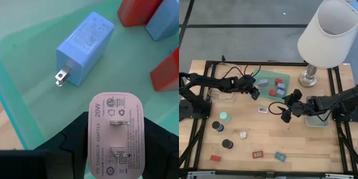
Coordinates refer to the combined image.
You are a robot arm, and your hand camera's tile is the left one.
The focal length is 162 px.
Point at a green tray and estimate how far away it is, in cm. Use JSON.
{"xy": [4, 64], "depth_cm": 16.2}
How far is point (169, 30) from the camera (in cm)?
19.9
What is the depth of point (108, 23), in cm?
14.6
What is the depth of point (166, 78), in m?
0.165
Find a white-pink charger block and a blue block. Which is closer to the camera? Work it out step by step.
White-pink charger block: pixel (115, 133), depth ~ 7.8 cm
Blue block: pixel (83, 46), depth ~ 13.2 cm
Depths: 7.8 < 13.2
Closer to the camera: white-pink charger block
